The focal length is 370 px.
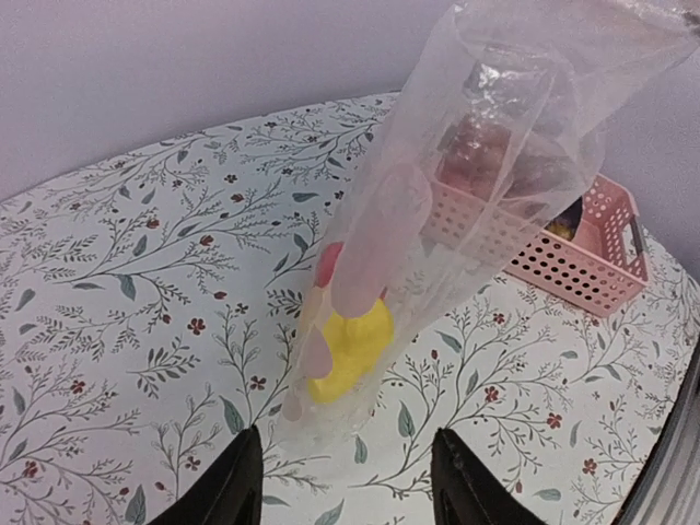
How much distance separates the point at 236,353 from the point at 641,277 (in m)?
0.44

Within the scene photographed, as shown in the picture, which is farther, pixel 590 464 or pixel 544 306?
pixel 544 306

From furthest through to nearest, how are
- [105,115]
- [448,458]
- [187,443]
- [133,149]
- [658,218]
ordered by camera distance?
[658,218] → [133,149] → [105,115] → [187,443] → [448,458]

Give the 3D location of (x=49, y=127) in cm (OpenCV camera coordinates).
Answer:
(-39.8, -17.5, 37.0)

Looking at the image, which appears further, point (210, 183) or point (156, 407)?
point (210, 183)

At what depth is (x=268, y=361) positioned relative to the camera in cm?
30.7

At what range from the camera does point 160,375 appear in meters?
0.28

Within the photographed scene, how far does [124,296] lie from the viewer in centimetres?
32.3

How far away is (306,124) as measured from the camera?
56.2 centimetres

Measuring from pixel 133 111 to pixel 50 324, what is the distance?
1.034 feet

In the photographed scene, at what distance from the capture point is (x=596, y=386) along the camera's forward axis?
12.75 inches

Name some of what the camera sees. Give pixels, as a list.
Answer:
- bag [438, 218]

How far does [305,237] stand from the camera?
405 millimetres

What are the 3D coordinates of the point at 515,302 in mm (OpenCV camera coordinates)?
(189, 50, 385)

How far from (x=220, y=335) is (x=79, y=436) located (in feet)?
0.53

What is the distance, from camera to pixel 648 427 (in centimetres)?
29.2

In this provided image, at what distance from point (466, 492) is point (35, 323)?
0.40 meters

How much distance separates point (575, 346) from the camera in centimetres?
35.5
